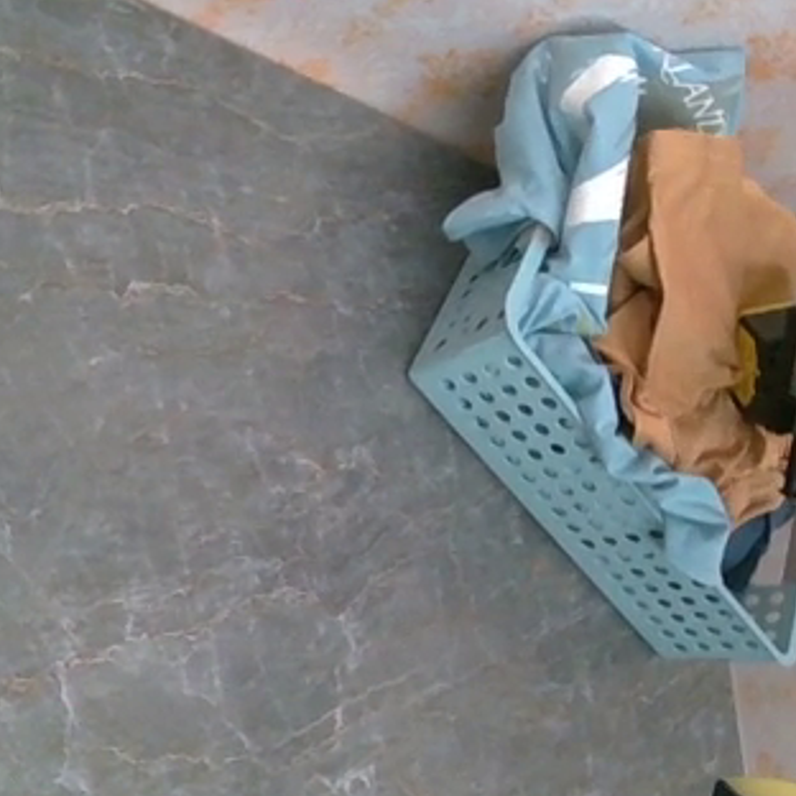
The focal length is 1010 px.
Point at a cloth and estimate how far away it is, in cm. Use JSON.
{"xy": [713, 251], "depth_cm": 52.2}
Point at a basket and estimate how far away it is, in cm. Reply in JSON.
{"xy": [486, 381], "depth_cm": 51.5}
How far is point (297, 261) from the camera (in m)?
0.515
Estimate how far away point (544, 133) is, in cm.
52.8
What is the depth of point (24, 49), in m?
0.436
